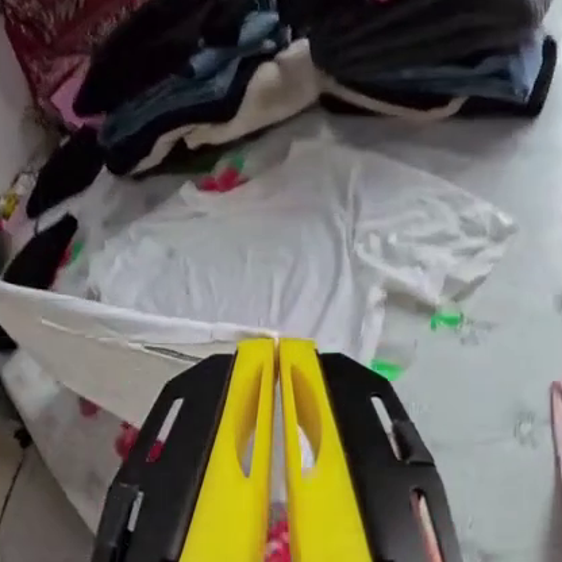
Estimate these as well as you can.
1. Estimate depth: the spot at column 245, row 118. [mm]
It's about 698 mm away.
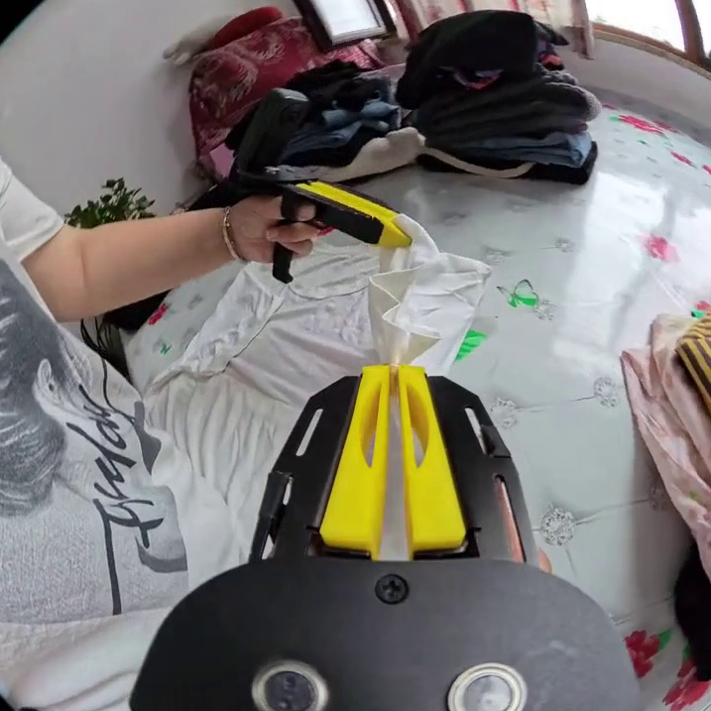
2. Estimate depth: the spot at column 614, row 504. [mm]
It's about 153 mm away.
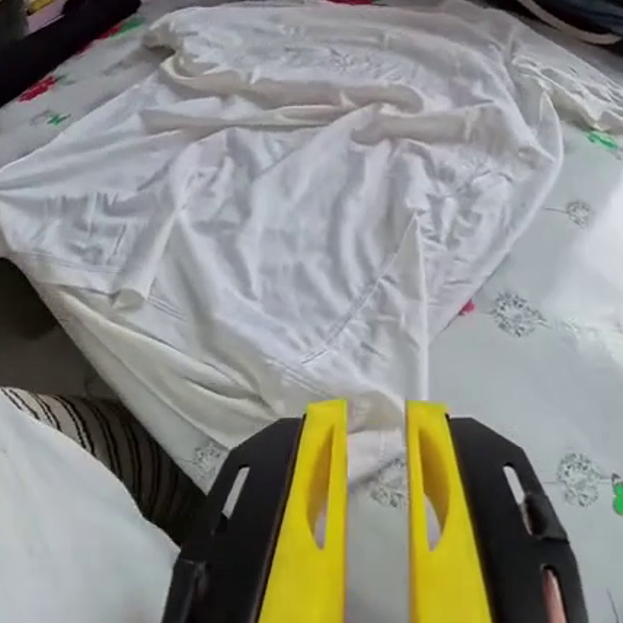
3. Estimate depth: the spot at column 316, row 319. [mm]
It's about 272 mm away.
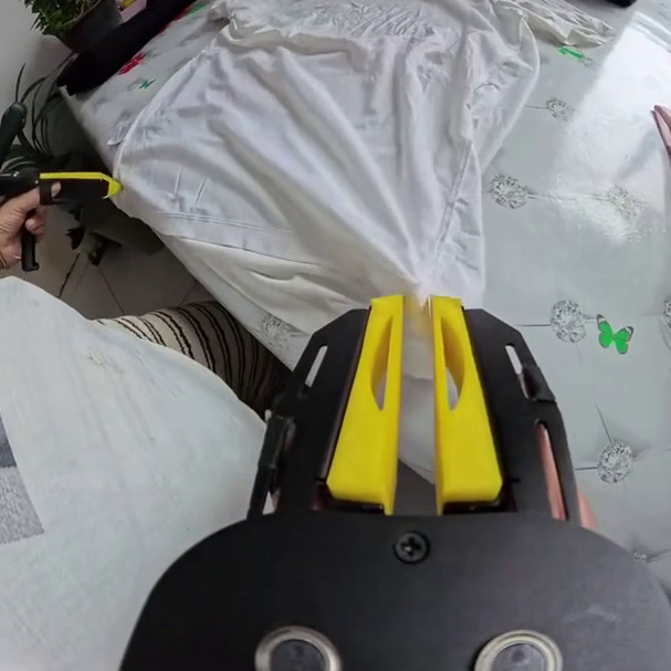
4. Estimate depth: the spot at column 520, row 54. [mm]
It's about 224 mm away.
